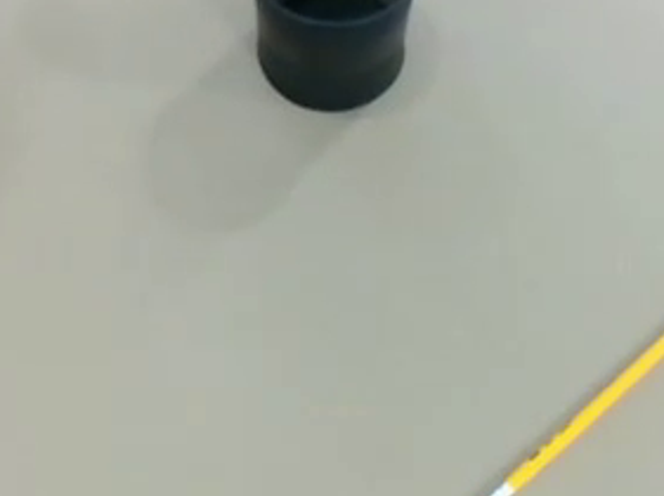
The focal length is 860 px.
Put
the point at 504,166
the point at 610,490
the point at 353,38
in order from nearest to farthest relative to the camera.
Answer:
the point at 353,38, the point at 610,490, the point at 504,166

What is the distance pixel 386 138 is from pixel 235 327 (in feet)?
0.423

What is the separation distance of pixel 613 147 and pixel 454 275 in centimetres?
11.8

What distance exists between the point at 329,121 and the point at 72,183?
0.143 meters

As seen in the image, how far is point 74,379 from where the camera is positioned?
0.424 metres

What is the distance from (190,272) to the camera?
438mm

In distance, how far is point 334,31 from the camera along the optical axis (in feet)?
1.228

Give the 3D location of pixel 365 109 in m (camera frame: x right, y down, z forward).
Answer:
(0.018, -0.075, 0.463)

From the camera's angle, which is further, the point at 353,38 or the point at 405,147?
the point at 405,147

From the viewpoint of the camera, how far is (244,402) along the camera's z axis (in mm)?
422

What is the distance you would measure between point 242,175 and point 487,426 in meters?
0.182

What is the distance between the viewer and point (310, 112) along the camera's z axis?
0.462 meters

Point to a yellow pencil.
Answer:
(603, 397)

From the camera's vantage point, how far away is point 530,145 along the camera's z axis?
1.503 feet

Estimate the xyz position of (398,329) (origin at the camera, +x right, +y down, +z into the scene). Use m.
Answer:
(0.033, 0.041, 0.432)

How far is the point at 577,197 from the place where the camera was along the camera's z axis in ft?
1.481

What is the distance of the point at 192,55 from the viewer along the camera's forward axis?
470mm

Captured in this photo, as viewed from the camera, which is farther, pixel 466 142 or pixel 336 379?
pixel 466 142
